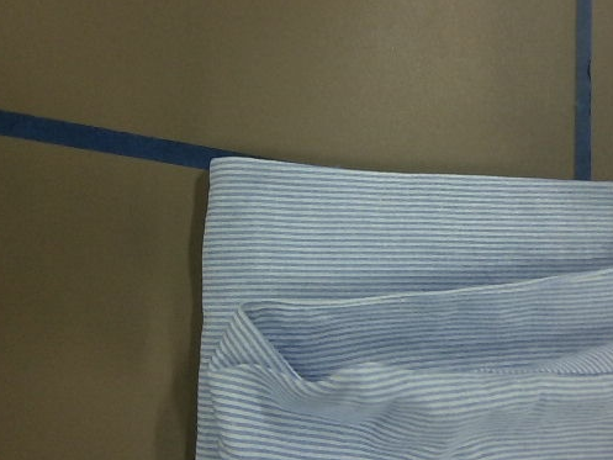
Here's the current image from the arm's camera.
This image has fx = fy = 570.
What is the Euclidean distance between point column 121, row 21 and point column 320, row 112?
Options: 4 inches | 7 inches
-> 4 inches
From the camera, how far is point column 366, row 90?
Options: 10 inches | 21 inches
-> 10 inches
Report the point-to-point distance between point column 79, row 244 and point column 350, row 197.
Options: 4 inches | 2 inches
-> 4 inches
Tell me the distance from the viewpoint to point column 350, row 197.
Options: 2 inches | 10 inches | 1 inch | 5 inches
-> 10 inches
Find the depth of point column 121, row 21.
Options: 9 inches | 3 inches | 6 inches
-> 9 inches
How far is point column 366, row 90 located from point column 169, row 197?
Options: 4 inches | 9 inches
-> 4 inches
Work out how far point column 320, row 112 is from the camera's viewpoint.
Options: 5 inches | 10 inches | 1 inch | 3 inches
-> 10 inches
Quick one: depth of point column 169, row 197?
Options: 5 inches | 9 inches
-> 9 inches
